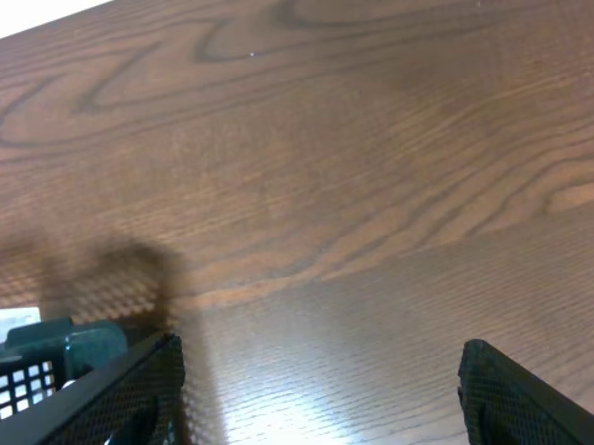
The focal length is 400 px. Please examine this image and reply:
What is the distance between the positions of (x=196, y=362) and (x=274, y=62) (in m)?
0.308

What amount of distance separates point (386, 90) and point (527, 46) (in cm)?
14.3

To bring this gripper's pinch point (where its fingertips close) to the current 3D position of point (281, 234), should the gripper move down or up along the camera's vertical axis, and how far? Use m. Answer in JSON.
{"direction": "up", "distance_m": 0.023}

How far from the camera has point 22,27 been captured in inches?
17.81

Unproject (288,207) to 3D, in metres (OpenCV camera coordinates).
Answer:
(-0.007, -0.015, 0.393)

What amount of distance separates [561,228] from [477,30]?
208mm

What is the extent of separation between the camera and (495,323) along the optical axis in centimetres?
35.5

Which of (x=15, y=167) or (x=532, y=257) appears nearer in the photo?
(x=532, y=257)

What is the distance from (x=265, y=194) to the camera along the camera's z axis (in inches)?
15.67

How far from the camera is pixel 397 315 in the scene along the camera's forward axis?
0.368 m

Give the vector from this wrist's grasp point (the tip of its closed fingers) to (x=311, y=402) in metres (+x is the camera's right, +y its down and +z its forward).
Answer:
(0.009, 0.133, 0.277)

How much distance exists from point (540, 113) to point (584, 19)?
0.105 meters

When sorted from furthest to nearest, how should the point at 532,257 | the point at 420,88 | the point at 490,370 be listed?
the point at 420,88 → the point at 532,257 → the point at 490,370

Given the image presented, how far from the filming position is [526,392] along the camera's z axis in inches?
2.58

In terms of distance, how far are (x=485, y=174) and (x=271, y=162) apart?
0.676ft

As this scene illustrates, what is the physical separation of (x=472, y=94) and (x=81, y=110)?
40.3 centimetres

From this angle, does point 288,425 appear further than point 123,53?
No

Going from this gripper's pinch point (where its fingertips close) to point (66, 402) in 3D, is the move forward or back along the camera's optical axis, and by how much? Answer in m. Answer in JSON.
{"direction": "back", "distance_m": 0.033}

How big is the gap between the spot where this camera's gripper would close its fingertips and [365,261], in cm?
28.9

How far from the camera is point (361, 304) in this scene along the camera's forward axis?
37.4 cm

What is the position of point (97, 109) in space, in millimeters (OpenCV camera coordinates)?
(-210, -120, 433)

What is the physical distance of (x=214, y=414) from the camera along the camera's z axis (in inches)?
15.11

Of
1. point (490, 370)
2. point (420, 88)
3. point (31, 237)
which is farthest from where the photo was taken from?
point (31, 237)

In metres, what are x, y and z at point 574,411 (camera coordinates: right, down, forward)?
(0.043, 0.029, 0.060)

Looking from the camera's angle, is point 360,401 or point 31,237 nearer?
point 360,401

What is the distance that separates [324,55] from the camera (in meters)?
0.404

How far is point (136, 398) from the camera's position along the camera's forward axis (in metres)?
0.076
